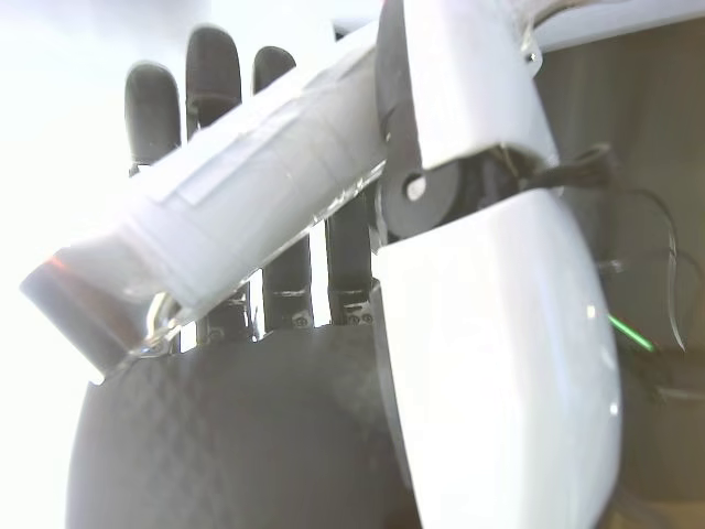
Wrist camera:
In this image, the depth of the point at <2, 158> is roughly twenty centimetres.
In this image, the depth of the point at <144, 25> is roughly twenty-four centimetres.
In this image, the depth of the point at <148, 40> is roughly twenty-four centimetres.
In this image, the depth of the point at <88, 43> is roughly twenty-two centimetres.
distance from the point at <144, 25> to the point at <2, 158> is roughly thirteen centimetres
The actual distance between the point at <88, 43> and the point at <148, 40> is close to four centimetres.
